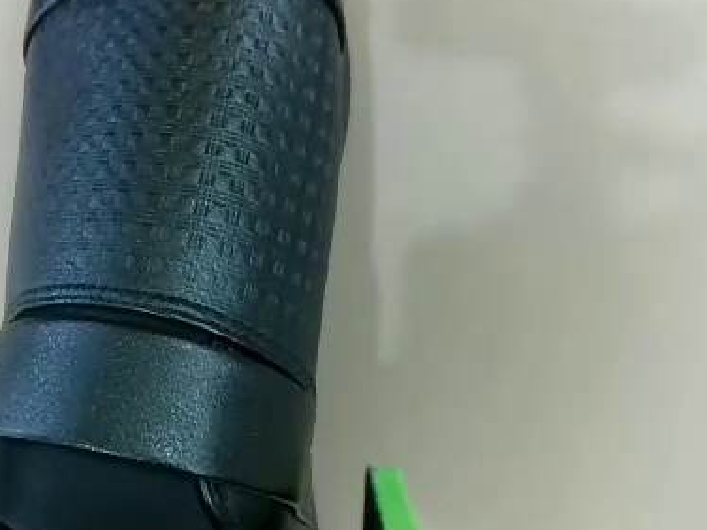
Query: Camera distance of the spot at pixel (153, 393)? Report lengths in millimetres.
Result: 103 mm
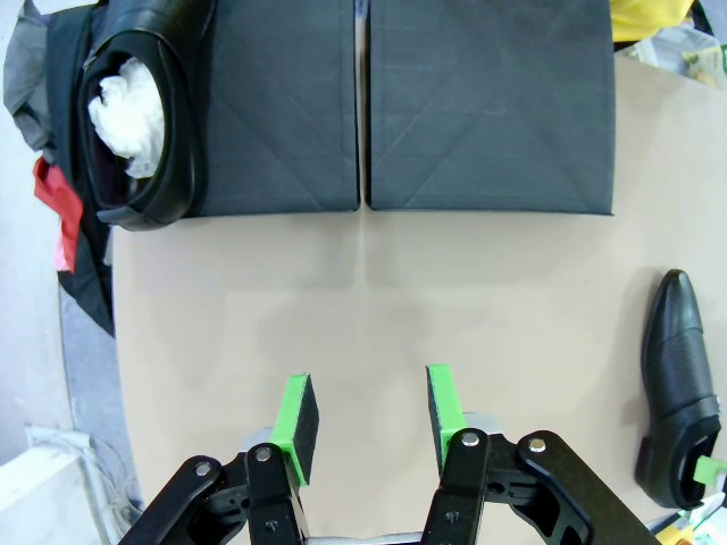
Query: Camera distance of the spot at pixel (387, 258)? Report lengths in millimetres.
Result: 378 mm
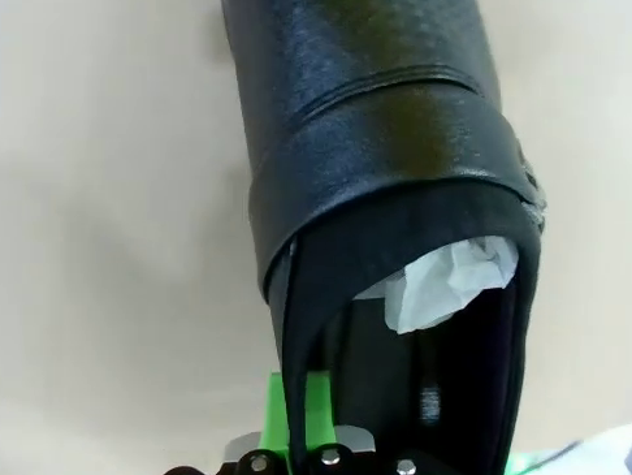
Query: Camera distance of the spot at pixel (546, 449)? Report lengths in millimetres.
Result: 298 mm
